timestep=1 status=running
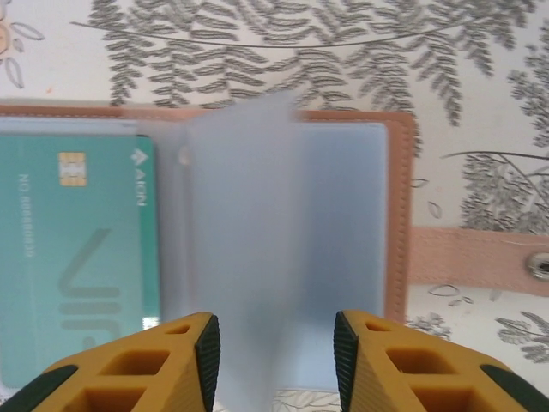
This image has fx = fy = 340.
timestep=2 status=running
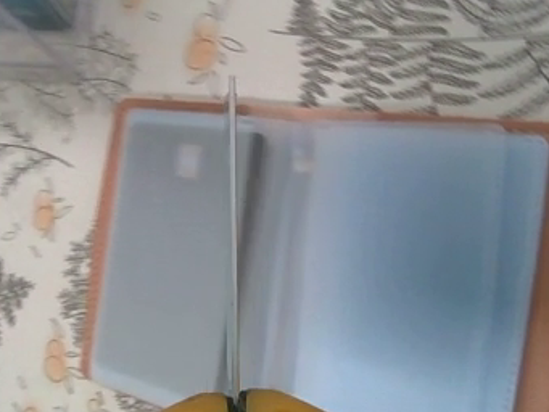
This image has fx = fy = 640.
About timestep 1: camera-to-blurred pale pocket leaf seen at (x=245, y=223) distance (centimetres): 12
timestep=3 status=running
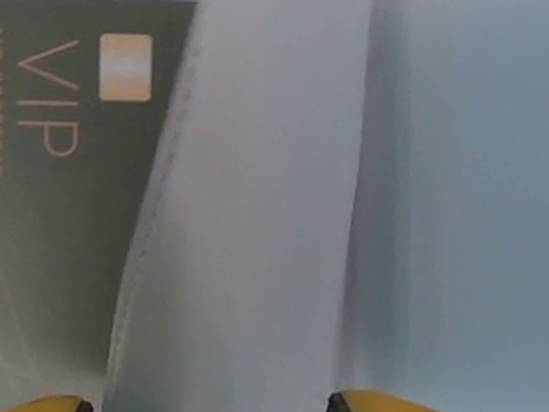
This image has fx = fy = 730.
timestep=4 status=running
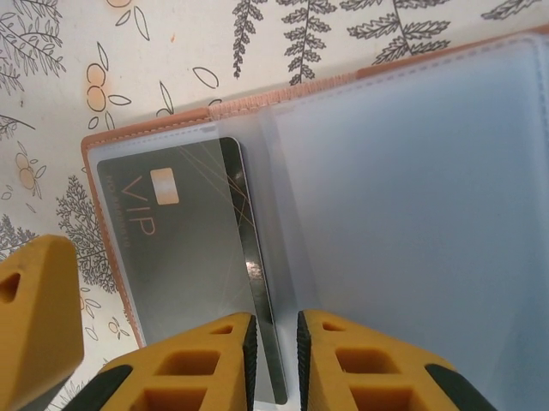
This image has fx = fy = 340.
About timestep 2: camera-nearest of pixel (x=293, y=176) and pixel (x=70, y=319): pixel (x=293, y=176)
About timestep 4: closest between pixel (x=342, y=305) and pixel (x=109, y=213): pixel (x=342, y=305)
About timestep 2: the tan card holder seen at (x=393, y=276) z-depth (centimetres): 18
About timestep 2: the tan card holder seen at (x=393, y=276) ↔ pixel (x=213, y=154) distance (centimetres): 7
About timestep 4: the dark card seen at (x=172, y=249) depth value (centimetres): 12
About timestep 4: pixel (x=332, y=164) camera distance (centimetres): 9
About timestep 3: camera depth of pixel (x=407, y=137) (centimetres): 13
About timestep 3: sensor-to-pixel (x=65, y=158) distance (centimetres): 12
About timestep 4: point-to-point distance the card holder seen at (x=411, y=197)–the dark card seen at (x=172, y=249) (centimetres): 8
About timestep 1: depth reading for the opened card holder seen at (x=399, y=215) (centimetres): 13
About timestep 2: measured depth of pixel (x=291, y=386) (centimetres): 19
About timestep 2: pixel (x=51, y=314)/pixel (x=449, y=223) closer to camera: pixel (x=449, y=223)
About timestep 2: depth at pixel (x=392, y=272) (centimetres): 18
